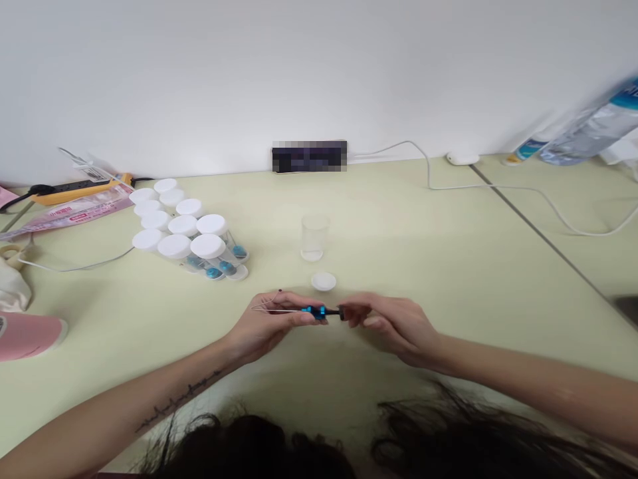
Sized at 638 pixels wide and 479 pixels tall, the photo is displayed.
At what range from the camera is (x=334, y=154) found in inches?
17.69

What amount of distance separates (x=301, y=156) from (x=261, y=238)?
244 millimetres

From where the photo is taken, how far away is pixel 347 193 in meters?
0.434

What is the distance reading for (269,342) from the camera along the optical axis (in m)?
0.240

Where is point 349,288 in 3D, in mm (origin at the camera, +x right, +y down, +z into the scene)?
(41, 95, 322)

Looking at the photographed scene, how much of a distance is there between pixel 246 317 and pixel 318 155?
0.417 m

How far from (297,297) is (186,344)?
18.8 cm

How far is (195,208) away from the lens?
9.24 inches

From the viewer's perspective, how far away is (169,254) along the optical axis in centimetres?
19.3

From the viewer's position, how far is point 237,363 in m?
0.226

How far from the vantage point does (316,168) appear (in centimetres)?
44.2

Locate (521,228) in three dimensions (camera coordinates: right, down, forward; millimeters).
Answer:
(317, -24, 411)

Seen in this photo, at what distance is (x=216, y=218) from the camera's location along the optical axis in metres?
0.225

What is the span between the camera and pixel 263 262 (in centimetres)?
33.8

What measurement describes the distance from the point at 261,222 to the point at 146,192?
0.624 ft

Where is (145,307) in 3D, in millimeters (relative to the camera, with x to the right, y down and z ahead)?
(-261, 137, 274)
